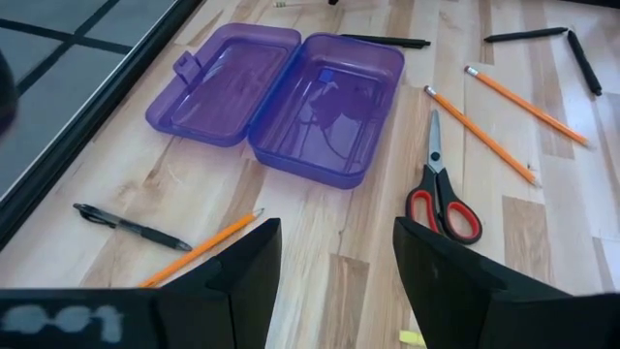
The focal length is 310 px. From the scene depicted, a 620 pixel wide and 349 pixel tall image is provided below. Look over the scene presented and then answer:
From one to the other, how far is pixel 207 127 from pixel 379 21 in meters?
0.336

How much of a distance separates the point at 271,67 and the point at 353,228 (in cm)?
26.5

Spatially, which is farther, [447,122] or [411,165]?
[447,122]

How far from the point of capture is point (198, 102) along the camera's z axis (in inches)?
16.40

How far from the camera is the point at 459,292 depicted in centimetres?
6.8

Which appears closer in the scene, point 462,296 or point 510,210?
point 462,296

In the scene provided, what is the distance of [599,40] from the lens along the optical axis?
1.647ft

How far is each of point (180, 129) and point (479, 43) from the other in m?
0.465

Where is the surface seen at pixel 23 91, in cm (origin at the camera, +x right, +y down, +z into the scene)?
(-146.8, -43.8, 158.1)

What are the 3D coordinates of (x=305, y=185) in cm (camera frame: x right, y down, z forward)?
(-0.7, 0.9, 35.2)

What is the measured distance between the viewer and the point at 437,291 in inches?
3.05

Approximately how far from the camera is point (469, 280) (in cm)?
6.5

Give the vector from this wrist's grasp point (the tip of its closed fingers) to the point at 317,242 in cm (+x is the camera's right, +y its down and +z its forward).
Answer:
(-0.5, 4.7, 20.9)

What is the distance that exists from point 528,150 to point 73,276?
0.519 meters

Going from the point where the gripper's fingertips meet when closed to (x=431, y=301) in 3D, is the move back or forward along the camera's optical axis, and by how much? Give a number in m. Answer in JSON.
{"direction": "back", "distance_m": 0.029}

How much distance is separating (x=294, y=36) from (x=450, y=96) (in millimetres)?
236

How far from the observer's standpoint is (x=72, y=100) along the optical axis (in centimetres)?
155.2

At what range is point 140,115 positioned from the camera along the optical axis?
40.3 centimetres

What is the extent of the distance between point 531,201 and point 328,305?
10.00 inches

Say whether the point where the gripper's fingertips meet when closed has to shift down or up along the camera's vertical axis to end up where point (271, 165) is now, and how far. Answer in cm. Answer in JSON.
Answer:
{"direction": "up", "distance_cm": 3.3}

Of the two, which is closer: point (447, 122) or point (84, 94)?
point (447, 122)

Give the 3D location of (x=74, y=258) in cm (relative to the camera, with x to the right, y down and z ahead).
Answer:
(-23.4, 7.9, 30.5)

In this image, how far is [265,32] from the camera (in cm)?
46.4

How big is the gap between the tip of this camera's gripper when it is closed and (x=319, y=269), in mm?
206

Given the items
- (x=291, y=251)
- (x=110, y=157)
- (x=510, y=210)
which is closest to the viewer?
(x=291, y=251)

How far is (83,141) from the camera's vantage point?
37.7 cm

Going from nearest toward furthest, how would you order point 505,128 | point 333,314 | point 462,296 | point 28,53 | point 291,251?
point 462,296 → point 333,314 → point 291,251 → point 505,128 → point 28,53
